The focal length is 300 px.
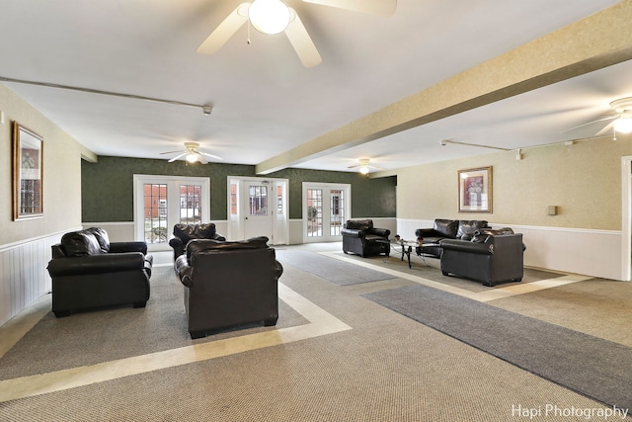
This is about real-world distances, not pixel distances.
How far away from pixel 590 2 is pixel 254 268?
3182 millimetres

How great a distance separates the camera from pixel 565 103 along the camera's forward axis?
3.58 meters

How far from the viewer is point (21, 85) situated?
309cm

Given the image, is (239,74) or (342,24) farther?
(239,74)

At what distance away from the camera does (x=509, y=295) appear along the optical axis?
164 inches

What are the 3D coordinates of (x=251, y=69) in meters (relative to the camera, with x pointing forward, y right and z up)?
(2.78, -0.60, 1.31)

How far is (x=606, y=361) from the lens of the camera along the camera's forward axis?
235 cm

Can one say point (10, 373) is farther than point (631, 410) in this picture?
Yes

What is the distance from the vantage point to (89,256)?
3381mm

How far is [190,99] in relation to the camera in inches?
138

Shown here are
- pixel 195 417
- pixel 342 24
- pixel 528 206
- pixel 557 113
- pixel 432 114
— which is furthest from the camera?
pixel 528 206

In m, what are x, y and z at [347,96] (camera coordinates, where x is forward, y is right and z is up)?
(3.42, 0.35, 1.30)

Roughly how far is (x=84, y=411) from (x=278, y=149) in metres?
5.43

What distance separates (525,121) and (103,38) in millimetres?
5049

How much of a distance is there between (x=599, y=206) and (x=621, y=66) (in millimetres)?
3676

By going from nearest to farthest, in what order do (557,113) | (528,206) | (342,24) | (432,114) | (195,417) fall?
(195,417) → (342,24) → (432,114) → (557,113) → (528,206)

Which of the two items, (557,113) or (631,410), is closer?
(631,410)

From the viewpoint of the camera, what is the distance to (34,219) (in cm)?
380

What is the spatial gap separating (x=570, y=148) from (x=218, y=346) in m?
6.78

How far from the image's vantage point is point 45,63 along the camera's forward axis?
2619 millimetres

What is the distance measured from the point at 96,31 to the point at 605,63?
355cm

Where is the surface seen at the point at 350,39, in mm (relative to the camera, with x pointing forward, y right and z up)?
(2264, 257, 1294)

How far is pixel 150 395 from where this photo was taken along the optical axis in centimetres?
194
